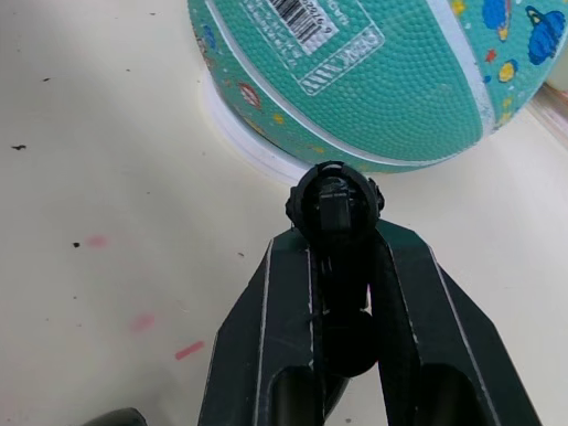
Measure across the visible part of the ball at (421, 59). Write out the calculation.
Real size ≈ 13.1 cm
Edges: (205, 59), (554, 59)
Size in the image = 554 - 205 = 349 px
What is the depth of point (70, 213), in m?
0.149
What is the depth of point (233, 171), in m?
0.198
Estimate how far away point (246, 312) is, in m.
0.068
